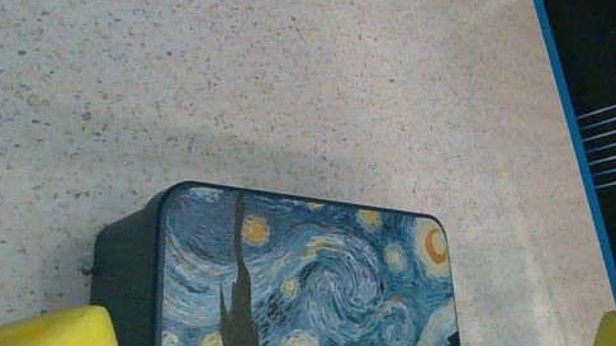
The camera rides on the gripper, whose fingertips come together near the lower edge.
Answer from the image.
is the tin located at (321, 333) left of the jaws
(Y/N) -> Y
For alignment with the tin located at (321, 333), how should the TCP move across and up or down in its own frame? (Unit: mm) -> Move 13mm to the left and 89mm down.
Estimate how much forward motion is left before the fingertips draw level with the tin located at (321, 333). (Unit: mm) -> It's 82mm.
